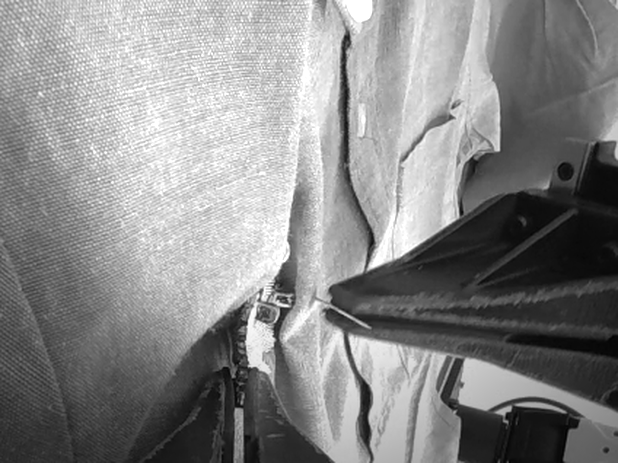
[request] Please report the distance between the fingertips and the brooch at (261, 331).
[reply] 0.6 in
